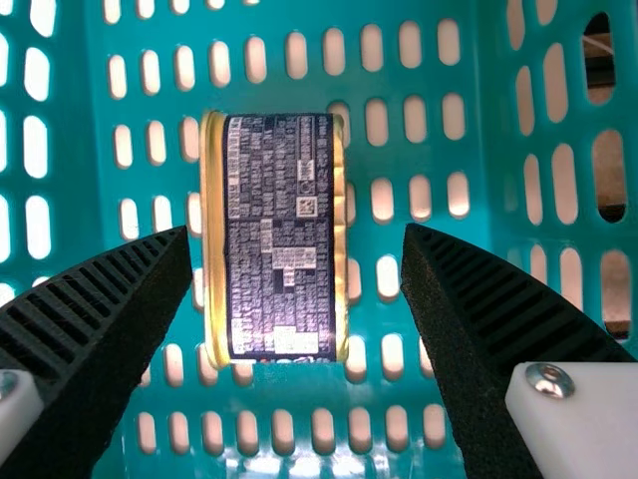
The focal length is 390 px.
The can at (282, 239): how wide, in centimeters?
5.0 cm
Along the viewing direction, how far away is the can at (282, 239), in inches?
5.4 in
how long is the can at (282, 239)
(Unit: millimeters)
88 mm
